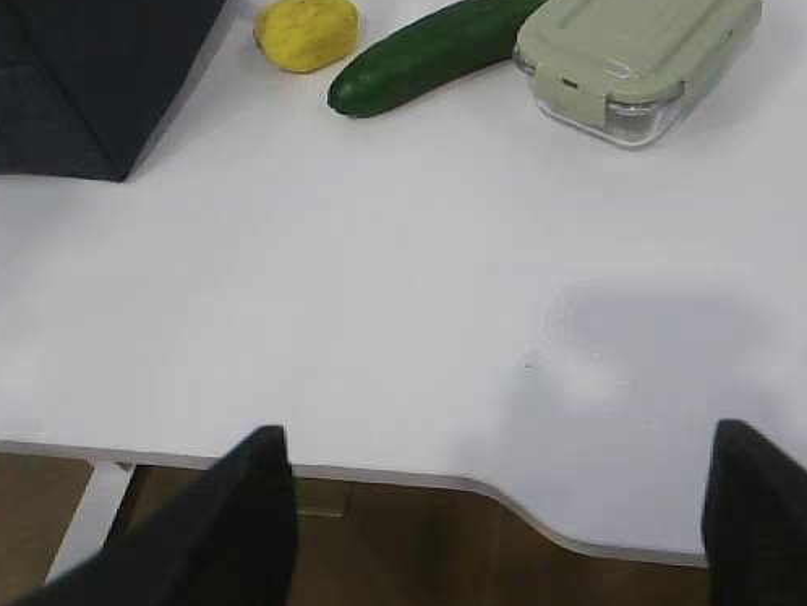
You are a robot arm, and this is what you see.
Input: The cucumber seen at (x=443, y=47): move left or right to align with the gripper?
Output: Right.
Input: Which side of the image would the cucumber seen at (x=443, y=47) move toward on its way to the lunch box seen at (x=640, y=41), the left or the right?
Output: Right.
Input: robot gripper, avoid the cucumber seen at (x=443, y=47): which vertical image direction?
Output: Down.
